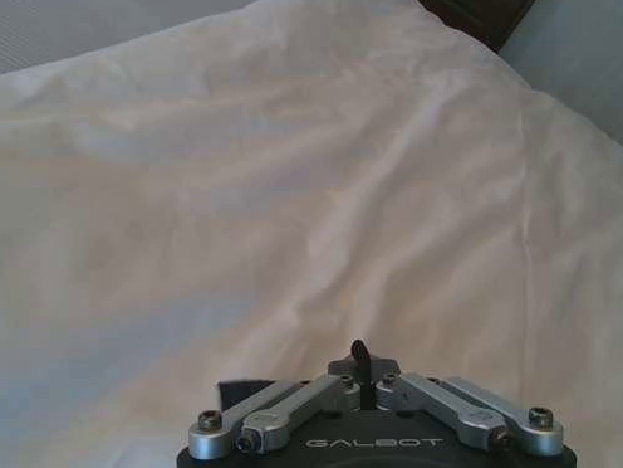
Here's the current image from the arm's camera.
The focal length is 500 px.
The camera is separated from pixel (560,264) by 57.9 centimetres.
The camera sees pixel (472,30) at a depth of 256.1 centimetres.
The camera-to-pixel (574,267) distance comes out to 59.3 centimetres.
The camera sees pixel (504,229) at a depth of 57.0 centimetres.
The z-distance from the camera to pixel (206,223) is 36.4 centimetres.
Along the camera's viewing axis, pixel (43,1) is 82.6 centimetres out.
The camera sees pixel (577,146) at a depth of 100.1 centimetres.
